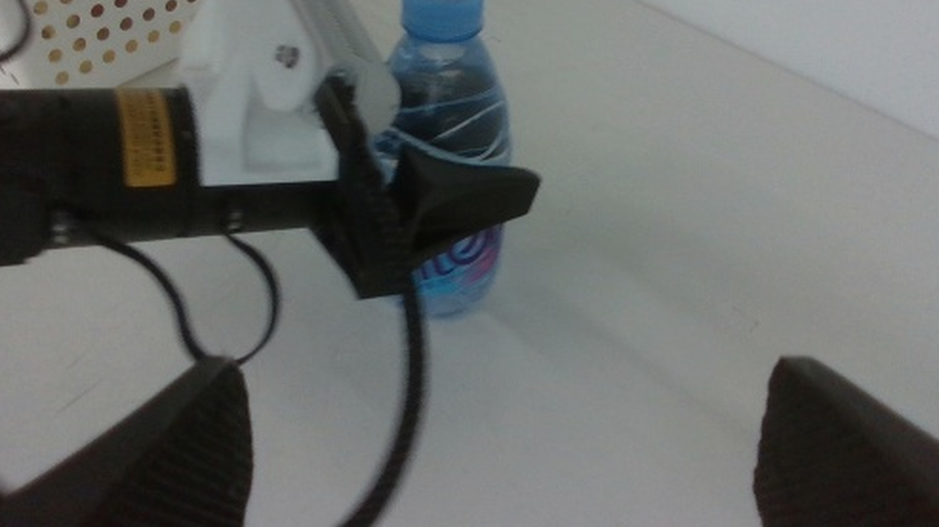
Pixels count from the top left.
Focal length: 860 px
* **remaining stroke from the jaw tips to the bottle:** 22.0 centimeters
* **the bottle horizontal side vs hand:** left
